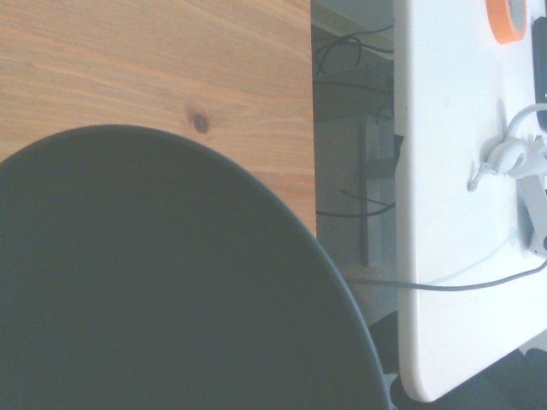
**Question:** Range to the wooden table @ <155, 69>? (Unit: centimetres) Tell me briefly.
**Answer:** The estimated depth of the wooden table @ <155, 69> from the camera is 31.8 centimetres.

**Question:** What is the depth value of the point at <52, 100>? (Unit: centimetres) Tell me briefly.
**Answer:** The depth of the point at <52, 100> is 26.9 centimetres.

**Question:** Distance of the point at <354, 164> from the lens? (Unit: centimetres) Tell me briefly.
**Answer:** In this image, the depth of the point at <354, 164> is roughly 197.2 centimetres.

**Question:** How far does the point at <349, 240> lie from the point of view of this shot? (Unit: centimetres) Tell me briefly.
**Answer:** From the viewpoint of this photo, the point at <349, 240> is 192.9 centimetres away.

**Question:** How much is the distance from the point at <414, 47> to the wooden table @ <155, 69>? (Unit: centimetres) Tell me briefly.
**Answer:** The straight-line distance between the point at <414, 47> and the wooden table @ <155, 69> is 33.0 centimetres.

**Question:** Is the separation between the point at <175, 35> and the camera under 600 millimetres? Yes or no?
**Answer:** Yes

